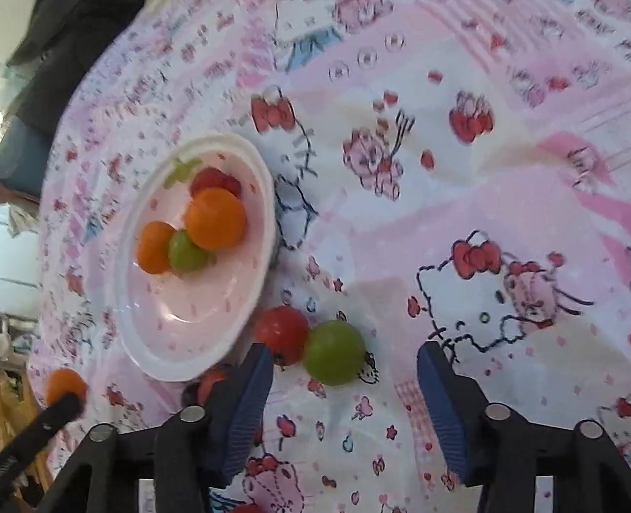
Point (x=503, y=87) appears at a camera distance of 14.0 centimeters.
Between point (x=391, y=336) and point (x=621, y=359), the one closer to the camera is point (x=621, y=359).
Measured in 3D, the distance from point (x=503, y=87) to point (x=474, y=444) is 16.9 centimeters.
A string stretched from point (x=216, y=430) to point (x=600, y=347) would measure 14.0 centimeters.
From the viewpoint of this photo, point (x=216, y=430) is 7.4 centimeters away.
Seen from the camera, point (x=421, y=52) lies at a depth of 17.1 centimeters.
distance from point (x=391, y=336) to point (x=621, y=359) is roughly 10.8 centimeters
